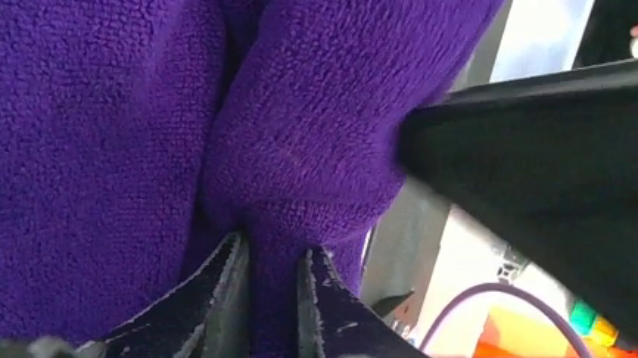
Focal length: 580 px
**Question:** How far in front of the tool tip does the purple cloth at x=125, y=41 sit along the approach axis, ignoring sideways offset? (in millimetres)
**Answer:** 6

**Question:** L/R offset to the purple cloth at x=125, y=41 from the tips? (in millimetres) Count right as positive.
**Answer:** -26

